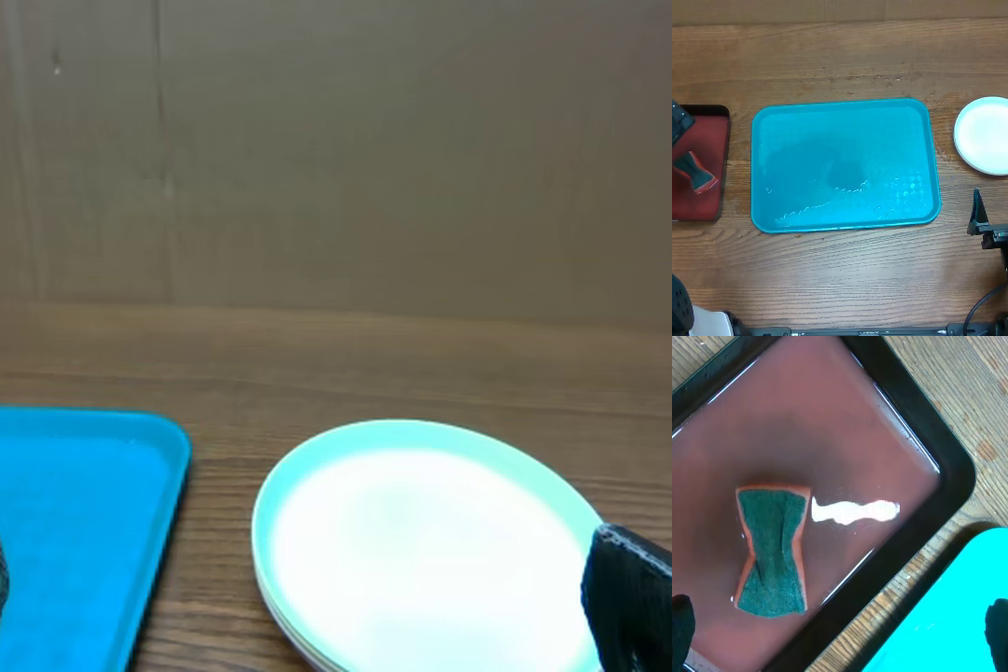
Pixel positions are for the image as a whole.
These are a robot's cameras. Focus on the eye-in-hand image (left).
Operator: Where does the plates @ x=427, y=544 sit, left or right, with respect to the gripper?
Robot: right
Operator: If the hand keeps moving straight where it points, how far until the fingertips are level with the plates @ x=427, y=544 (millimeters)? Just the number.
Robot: 177
